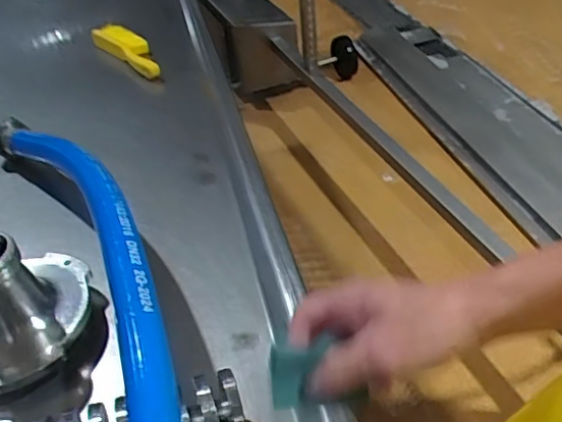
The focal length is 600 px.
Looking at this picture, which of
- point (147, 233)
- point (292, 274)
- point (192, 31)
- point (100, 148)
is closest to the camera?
point (292, 274)

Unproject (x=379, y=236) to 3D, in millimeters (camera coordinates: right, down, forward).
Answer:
(341, 90, 2089)

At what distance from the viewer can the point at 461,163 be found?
2336mm

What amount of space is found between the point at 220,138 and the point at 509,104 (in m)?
1.956

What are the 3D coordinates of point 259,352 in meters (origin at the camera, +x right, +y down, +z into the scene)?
(-0.024, 0.153, 0.654)

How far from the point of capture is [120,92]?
1.175 metres

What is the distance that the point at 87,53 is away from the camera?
1319mm

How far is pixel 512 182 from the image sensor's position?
2.231 m

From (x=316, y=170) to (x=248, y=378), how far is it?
1697 millimetres

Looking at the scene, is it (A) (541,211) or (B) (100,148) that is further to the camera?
(A) (541,211)

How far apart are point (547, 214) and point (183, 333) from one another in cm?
181.1

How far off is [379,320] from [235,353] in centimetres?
27.7

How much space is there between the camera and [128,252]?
0.620 meters

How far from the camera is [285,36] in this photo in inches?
100.26

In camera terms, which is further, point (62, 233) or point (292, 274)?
point (62, 233)

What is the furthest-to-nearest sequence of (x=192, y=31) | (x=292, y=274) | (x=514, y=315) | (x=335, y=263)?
1. (x=335, y=263)
2. (x=192, y=31)
3. (x=292, y=274)
4. (x=514, y=315)

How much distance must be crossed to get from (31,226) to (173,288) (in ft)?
1.001

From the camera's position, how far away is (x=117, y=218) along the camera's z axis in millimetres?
663

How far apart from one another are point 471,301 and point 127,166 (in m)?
0.666

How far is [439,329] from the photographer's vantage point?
40.9 cm

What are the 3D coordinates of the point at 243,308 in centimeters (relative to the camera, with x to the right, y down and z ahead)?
(-4.4, 11.6, 71.6)

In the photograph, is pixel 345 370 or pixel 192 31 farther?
pixel 192 31

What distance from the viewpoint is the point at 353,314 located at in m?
0.434
